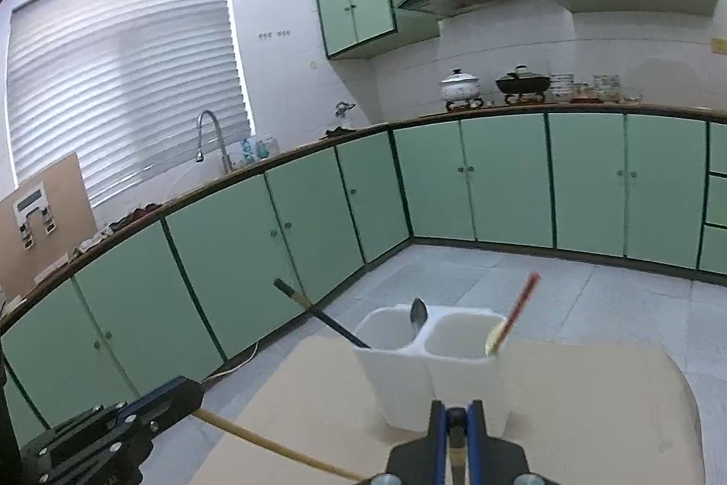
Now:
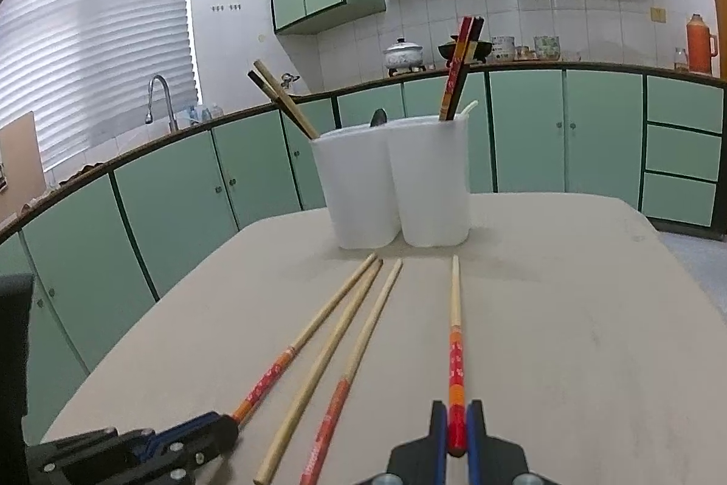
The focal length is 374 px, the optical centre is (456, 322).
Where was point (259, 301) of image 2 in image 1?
[321, 482]
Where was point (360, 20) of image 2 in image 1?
[415, 45]
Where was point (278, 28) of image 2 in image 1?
[330, 55]
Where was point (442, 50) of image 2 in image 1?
[500, 84]
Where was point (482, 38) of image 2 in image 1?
[540, 72]
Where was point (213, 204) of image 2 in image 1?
[268, 248]
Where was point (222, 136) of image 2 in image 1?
[275, 178]
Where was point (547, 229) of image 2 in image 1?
[584, 423]
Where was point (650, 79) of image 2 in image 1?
[713, 126]
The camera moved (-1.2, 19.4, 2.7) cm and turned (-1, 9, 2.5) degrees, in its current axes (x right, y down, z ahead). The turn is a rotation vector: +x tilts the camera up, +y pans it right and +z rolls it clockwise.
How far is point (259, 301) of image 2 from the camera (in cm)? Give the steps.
Match in image 1: (321, 482)
Lens distortion: too large to triangulate
Depth by eye ≈ 30.9 cm
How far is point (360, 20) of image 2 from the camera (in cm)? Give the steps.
Match in image 1: (415, 45)
Lens distortion: too large to triangulate
Depth by eye ≈ 191.3 cm
